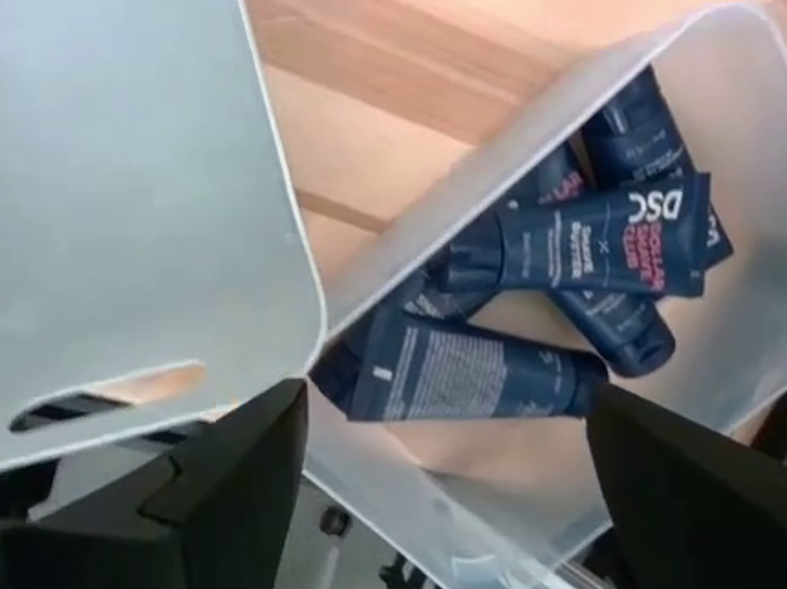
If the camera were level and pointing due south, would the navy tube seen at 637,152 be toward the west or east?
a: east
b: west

b

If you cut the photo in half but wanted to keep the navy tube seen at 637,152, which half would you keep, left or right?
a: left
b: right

b

